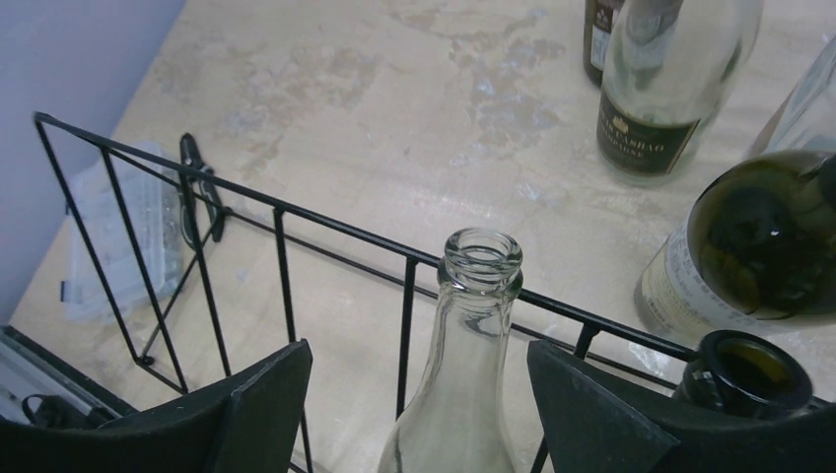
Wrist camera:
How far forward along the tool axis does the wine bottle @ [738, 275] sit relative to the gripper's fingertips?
3.2 cm
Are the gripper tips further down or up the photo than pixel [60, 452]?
Up
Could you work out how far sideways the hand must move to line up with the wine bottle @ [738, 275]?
Right: 13.0 cm
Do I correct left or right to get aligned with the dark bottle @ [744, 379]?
Right
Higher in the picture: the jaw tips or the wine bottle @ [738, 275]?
The wine bottle @ [738, 275]
